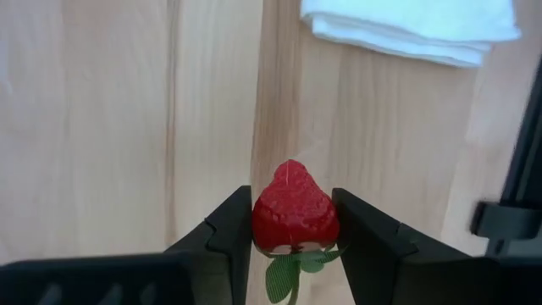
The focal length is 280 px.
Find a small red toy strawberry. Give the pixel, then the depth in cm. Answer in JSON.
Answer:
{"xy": [295, 213], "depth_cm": 8.7}

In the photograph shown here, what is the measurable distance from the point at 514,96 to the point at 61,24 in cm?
26.5

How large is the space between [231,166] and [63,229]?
0.315ft

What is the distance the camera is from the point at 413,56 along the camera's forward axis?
0.507ft

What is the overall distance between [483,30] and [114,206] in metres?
0.222

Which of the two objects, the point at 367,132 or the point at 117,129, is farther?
the point at 367,132

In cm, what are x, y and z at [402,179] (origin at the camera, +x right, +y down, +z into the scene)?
(8.5, 1.6, 17.8)

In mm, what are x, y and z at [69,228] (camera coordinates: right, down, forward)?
(-110, 39, 146)

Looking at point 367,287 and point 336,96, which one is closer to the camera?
point 367,287

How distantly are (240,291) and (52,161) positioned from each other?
12.8cm

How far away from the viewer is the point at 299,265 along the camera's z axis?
0.090m

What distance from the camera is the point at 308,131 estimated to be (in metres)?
0.160

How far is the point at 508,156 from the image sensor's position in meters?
0.190

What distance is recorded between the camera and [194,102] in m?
0.145

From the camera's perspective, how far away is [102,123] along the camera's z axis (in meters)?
0.139

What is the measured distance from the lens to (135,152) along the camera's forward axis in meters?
0.145

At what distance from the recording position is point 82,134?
13.8cm

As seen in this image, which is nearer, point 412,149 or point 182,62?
point 182,62
